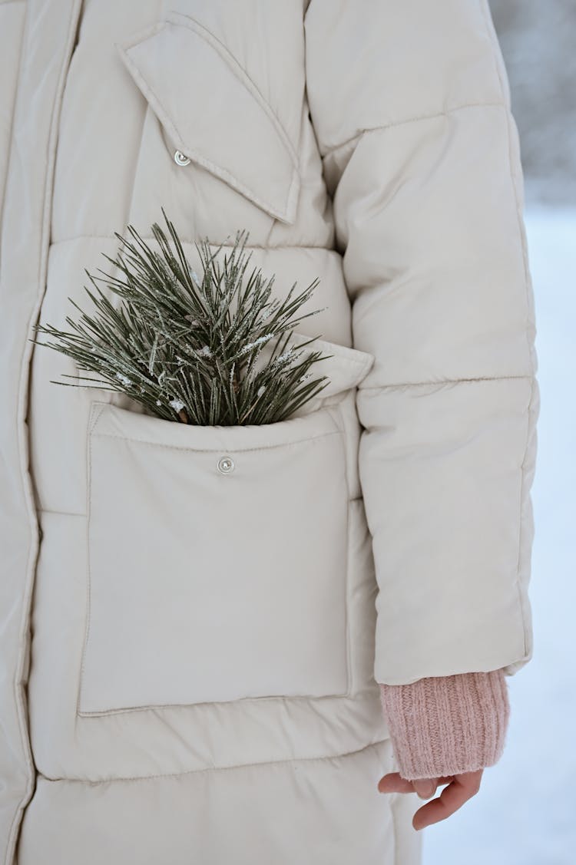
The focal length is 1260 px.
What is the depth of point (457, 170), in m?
0.950
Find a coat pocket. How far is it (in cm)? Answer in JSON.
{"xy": [218, 553], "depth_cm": 94.9}
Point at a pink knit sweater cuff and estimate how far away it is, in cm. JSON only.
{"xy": [447, 723], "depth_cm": 95.1}
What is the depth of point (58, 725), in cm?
95.6
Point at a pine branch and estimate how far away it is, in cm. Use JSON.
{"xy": [191, 335], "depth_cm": 91.3}
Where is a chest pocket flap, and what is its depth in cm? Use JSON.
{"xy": [215, 110], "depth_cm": 96.8}
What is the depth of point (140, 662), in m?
0.953
